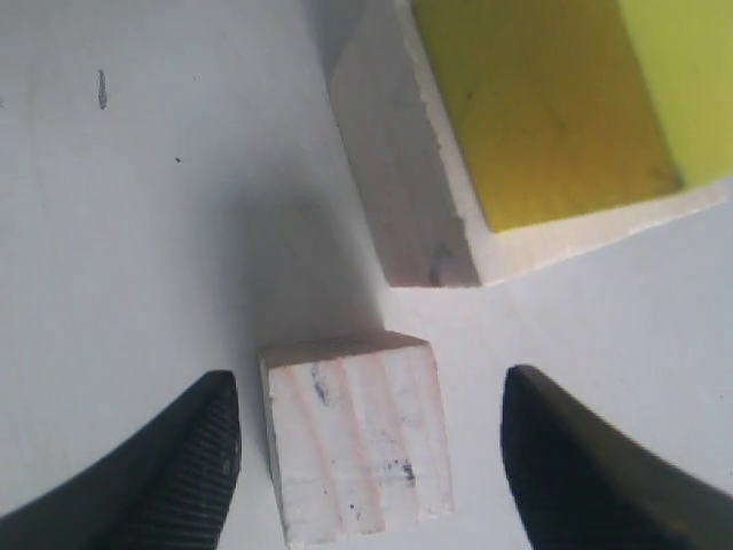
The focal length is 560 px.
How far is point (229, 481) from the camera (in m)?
0.11
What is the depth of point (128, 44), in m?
0.20
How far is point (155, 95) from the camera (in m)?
0.20
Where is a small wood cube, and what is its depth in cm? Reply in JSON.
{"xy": [360, 463], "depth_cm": 15.0}
